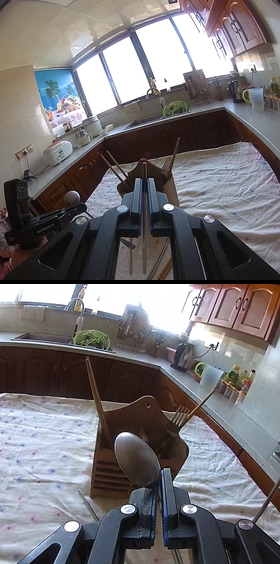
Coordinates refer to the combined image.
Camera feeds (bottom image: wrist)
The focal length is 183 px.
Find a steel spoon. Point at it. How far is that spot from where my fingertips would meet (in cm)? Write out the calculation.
Where the fingertips would meet: at (156, 475), depth ≈ 13.1 cm
Steel spoon: at (136, 458), depth ≈ 10.0 cm
Ahead = object depth - fingertip depth = 10.0 - 13.1 = -3.1 cm
Right of the fingertips ≈ -1.1 cm
Down from the fingertips ≈ -1.8 cm
Distance = √(ahead² + right² + down²) = √((-3.1)² + (-1.1)² + (-1.8)²) = 3.7 cm
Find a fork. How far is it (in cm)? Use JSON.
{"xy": [179, 417], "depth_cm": 32.9}
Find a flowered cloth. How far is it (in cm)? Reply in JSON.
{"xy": [18, 455], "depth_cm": 29.8}
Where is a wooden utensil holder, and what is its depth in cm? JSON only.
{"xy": [110, 474], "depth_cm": 27.9}
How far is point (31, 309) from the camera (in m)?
1.080
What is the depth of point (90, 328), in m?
1.423
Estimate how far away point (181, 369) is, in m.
1.441
